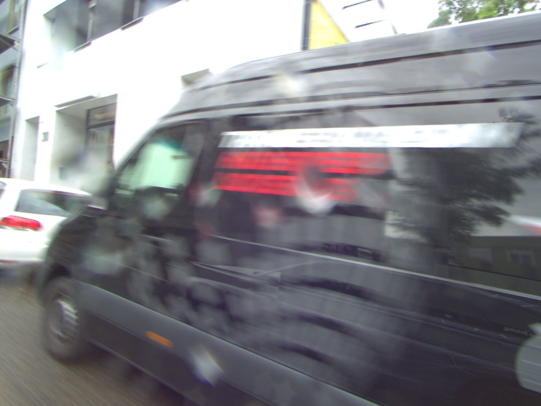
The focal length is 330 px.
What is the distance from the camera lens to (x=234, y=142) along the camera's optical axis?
2.19m

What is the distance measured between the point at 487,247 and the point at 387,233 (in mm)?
390

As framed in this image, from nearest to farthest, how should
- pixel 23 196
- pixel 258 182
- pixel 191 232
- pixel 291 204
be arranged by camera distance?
1. pixel 291 204
2. pixel 258 182
3. pixel 191 232
4. pixel 23 196

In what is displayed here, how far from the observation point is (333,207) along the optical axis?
1.66m

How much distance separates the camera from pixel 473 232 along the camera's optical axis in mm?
1402

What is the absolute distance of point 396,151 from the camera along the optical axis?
1525 millimetres

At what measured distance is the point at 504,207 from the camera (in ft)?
4.24

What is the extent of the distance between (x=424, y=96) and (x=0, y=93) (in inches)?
660

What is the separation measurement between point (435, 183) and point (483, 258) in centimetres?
36

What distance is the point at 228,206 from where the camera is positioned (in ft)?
6.73

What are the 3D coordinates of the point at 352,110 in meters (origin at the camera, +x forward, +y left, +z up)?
(1.74, -0.43, 0.47)

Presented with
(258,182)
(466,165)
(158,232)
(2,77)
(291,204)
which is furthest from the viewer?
(2,77)

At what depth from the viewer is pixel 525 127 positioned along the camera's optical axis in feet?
4.36

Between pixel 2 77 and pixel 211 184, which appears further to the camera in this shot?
pixel 2 77

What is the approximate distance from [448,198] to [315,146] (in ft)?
2.42

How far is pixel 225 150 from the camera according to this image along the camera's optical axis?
2188mm

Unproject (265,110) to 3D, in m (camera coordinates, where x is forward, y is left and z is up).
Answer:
(2.08, 0.03, 0.55)

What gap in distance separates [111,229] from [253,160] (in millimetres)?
1358

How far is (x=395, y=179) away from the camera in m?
1.59

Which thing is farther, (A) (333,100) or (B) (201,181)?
(B) (201,181)

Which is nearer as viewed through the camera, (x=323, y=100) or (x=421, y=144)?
(x=421, y=144)

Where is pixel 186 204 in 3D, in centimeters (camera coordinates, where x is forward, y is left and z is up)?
(228, 57, -1)

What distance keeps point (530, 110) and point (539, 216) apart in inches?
18.6
